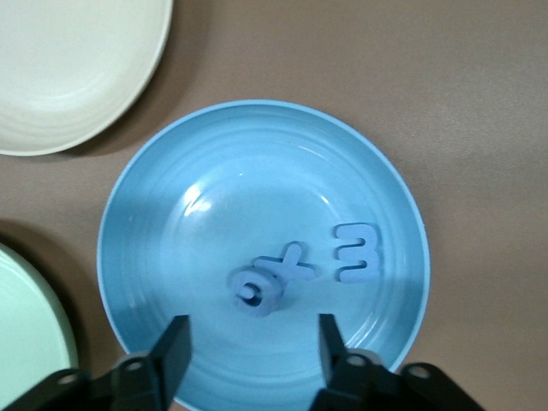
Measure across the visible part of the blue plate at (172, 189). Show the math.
Physical size: about 19.6 cm
Edges: (97, 255), (429, 255)
Size in the image = 429 - 97 = 332 px
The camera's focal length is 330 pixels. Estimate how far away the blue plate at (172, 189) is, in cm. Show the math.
Depth = focal length * physical size / size in the image = 330 * 19.6 / 332 = 19.5 cm
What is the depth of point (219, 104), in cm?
18.7
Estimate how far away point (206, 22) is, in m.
0.21
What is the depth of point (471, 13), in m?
0.19
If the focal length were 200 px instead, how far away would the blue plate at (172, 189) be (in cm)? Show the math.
Depth = focal length * physical size / size in the image = 200 * 19.6 / 332 = 11.8 cm
